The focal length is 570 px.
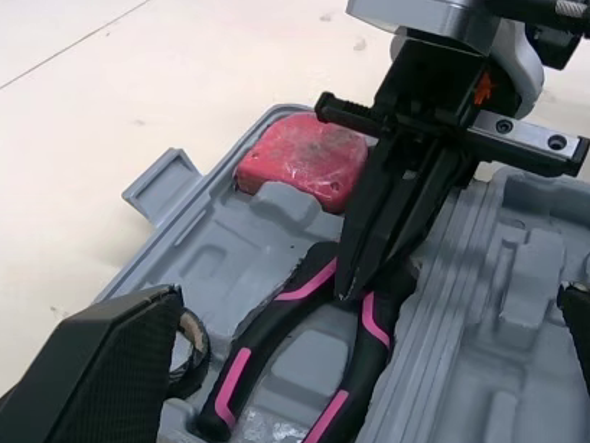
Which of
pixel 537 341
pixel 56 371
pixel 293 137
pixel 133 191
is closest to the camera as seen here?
pixel 56 371

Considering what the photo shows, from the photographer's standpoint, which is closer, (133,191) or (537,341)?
(537,341)

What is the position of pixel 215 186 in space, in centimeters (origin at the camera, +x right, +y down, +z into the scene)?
(-4.0, -1.7, 28.9)

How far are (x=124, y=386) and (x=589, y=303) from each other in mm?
73

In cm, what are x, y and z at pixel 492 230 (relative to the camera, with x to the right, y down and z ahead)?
(9.2, 0.4, 26.4)

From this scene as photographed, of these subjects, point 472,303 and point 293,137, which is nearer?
point 472,303

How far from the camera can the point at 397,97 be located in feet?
0.711

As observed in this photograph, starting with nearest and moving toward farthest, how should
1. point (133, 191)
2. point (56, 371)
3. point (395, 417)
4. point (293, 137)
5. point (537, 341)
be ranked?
point (56, 371)
point (395, 417)
point (537, 341)
point (133, 191)
point (293, 137)

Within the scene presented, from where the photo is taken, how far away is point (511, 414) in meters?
0.198

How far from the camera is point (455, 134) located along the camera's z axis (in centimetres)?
21.2

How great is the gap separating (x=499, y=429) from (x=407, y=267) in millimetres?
74

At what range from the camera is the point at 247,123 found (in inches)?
14.52

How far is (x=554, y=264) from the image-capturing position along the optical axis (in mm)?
245

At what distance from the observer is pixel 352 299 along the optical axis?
227 mm

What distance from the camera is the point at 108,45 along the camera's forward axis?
1.454ft

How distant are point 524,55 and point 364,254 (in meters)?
0.095

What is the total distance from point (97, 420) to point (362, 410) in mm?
140

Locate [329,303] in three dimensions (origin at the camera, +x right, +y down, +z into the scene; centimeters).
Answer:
(1.4, 3.4, 23.7)

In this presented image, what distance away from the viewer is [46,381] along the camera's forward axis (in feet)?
0.216

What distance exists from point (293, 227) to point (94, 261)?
0.322ft

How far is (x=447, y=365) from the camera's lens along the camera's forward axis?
205mm

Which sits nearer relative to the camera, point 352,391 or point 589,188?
point 352,391
